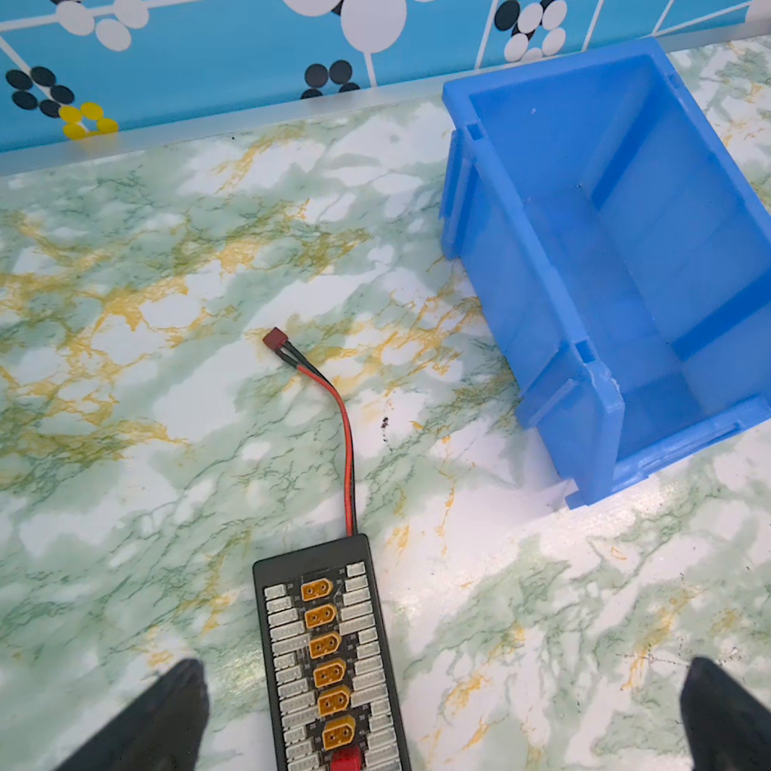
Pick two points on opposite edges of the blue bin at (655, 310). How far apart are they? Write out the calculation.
Physical span ≈ 24.5 cm
Edges: (529, 65), (713, 443)
Apparent span = √((713 − 529)² + (443 − 65)²) = 420 px
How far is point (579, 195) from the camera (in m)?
0.410
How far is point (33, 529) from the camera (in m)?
0.290
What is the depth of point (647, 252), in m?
0.372
